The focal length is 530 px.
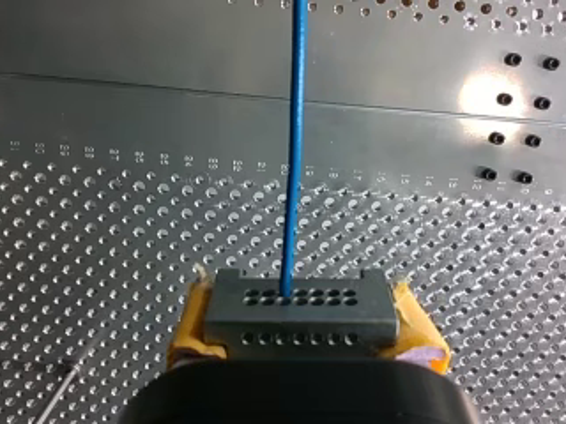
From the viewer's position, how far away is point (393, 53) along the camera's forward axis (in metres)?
0.413

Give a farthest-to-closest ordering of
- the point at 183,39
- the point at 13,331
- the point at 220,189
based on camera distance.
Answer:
the point at 13,331
the point at 220,189
the point at 183,39

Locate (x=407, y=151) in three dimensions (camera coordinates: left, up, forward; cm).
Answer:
(-10.2, 5.0, 43.5)

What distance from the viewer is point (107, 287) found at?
0.470m

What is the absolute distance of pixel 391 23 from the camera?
0.407 meters

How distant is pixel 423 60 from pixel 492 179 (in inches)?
4.40

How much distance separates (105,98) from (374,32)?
21.5cm

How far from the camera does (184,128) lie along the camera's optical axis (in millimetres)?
431

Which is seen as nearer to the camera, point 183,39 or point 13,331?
point 183,39

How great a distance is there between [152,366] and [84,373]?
64 mm

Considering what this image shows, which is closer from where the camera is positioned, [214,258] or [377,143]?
[377,143]

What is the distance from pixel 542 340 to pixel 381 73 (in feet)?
0.931

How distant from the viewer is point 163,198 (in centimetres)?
44.7

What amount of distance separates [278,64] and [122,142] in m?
0.140

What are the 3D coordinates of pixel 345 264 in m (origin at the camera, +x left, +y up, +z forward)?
(-0.055, -0.046, 0.463)

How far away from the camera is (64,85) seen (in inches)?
16.63

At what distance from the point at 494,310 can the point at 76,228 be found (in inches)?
14.65

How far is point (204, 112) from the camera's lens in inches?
16.81

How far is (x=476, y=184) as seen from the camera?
0.442 metres

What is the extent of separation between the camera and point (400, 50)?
1.354 ft

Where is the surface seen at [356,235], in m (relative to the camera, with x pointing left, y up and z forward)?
(-0.063, -0.021, 0.455)

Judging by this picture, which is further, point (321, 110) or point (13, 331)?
point (13, 331)

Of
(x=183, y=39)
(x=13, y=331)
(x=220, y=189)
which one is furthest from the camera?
(x=13, y=331)
